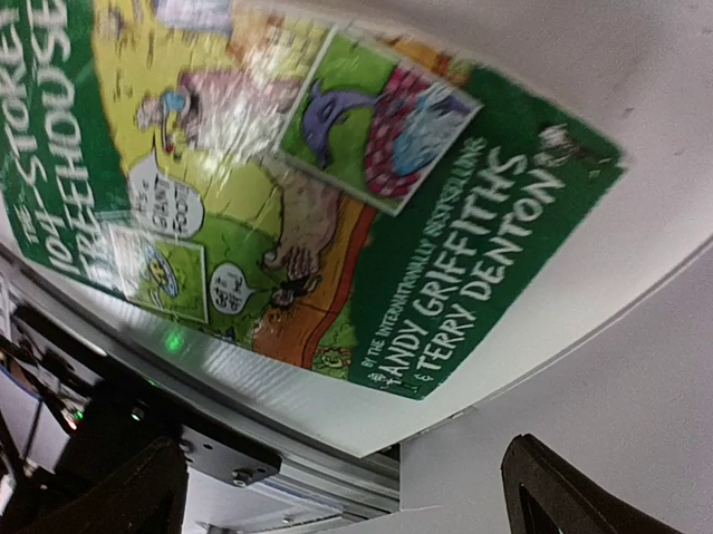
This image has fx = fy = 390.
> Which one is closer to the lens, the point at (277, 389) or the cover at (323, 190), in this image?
The point at (277, 389) and the cover at (323, 190) differ in depth, and the closer of them is the cover at (323, 190).
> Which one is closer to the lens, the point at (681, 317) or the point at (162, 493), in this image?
The point at (681, 317) and the point at (162, 493) differ in depth, and the closer of them is the point at (162, 493).
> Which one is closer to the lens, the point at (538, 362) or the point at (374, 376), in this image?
The point at (538, 362) and the point at (374, 376) differ in depth, and the closer of them is the point at (374, 376).
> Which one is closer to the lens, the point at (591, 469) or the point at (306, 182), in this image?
The point at (591, 469) and the point at (306, 182) differ in depth, and the closer of them is the point at (306, 182).
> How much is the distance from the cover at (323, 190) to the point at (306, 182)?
The actual distance between the cover at (323, 190) and the point at (306, 182) is close to 0.2 in.
